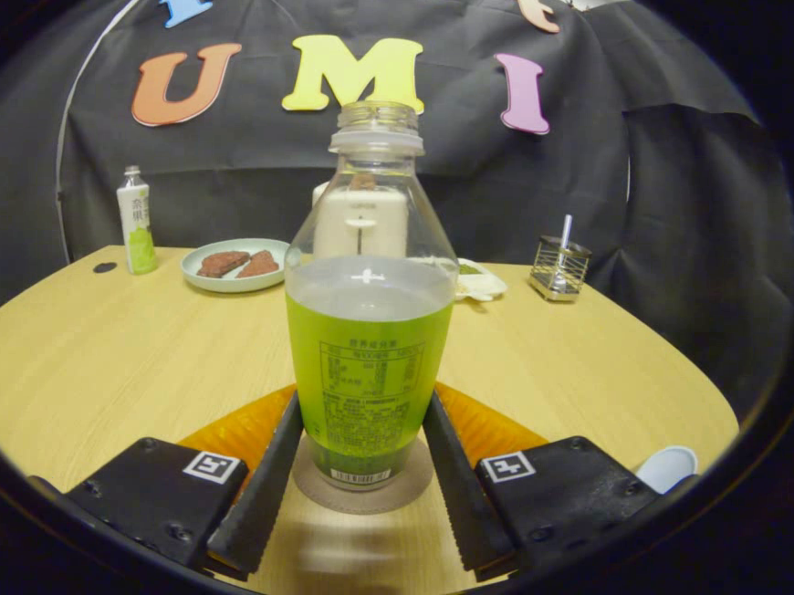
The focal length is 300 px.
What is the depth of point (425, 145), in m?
0.579
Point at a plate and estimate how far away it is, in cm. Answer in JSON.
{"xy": [231, 286], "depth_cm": 36.3}
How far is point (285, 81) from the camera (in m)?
0.490
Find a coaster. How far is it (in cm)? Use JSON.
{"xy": [405, 484], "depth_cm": 13.0}
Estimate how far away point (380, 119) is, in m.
0.087
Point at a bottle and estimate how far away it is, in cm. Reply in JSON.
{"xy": [372, 267], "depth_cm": 8.6}
